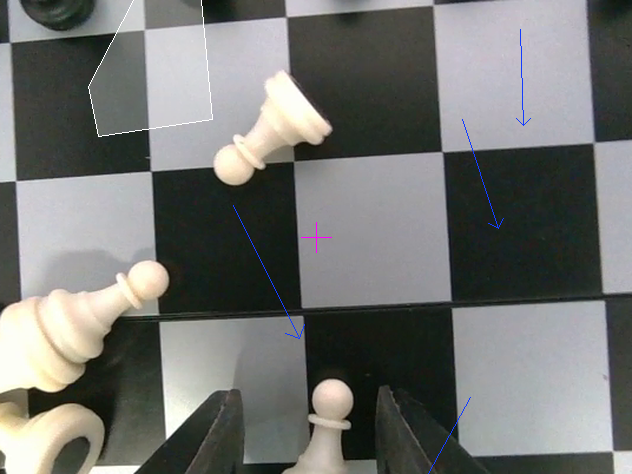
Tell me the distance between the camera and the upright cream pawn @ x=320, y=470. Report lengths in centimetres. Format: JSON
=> {"value_cm": 8.7}
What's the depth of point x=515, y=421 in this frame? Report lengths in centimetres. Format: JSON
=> {"value_cm": 9.7}
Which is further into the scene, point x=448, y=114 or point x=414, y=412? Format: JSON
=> {"value": "point x=448, y=114"}
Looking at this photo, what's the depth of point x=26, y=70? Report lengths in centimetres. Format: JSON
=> {"value_cm": 10.3}
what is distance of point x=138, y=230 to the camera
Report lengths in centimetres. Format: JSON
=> {"value_cm": 10.0}
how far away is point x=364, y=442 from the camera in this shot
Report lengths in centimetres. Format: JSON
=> {"value_cm": 9.7}
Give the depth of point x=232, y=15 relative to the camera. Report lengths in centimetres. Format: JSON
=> {"value_cm": 10.2}
